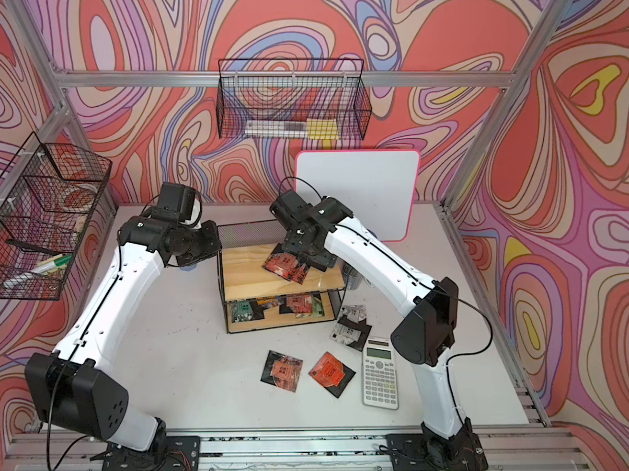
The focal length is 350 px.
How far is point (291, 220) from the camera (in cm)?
66.9
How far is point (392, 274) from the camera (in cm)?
54.5
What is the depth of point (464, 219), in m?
1.185
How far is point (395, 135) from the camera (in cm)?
106.7
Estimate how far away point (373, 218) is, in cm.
101.2
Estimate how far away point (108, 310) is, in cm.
45.7
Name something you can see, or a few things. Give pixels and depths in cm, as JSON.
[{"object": "white patterned tea bag", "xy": [351, 328], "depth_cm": 92.2}, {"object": "green tea bag lower shelf", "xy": [242, 310], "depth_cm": 94.6}, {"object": "yellow sticky notes", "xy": [316, 125], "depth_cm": 92.4}, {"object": "black wire two-tier shelf", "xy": [255, 295], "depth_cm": 82.2}]
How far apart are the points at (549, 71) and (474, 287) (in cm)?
58.2
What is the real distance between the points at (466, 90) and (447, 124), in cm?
10.5
